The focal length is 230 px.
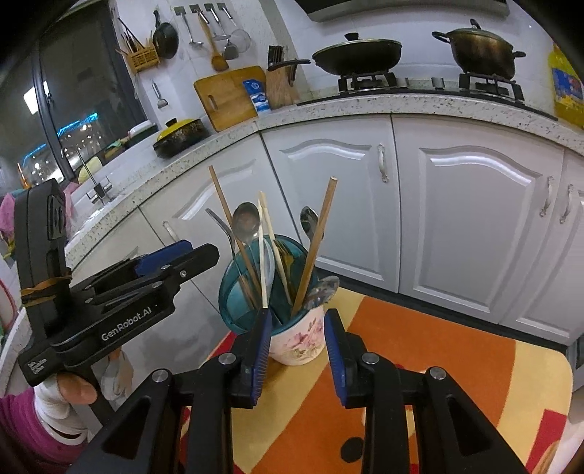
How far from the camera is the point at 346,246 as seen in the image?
2.739 ft

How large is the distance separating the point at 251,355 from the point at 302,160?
2.266 ft

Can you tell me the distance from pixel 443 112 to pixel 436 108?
0.02 metres

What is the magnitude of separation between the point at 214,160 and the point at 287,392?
2.025ft

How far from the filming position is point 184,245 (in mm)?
193

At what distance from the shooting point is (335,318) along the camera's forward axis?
108mm

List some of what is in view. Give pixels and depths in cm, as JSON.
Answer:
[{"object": "steel ladle bowl", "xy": [323, 291], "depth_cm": 19.6}, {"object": "orange-and-yellow patterned cloth", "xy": [419, 350], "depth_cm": 24.5}]

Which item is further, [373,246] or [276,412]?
[373,246]

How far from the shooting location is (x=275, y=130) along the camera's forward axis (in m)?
0.64

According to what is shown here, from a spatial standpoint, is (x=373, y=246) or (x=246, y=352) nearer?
(x=246, y=352)

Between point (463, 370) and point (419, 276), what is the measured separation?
0.55 m

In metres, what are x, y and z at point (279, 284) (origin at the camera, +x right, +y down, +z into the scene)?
(-0.018, 0.032, 0.279)

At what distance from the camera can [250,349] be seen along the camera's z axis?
83 millimetres

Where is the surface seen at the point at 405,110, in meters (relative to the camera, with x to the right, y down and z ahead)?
(0.236, -0.314, 0.356)

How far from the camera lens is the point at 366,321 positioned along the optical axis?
1.007 ft

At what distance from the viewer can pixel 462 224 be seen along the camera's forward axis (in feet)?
1.52

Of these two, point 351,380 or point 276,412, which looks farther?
point 276,412

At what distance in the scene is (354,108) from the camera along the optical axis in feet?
1.40
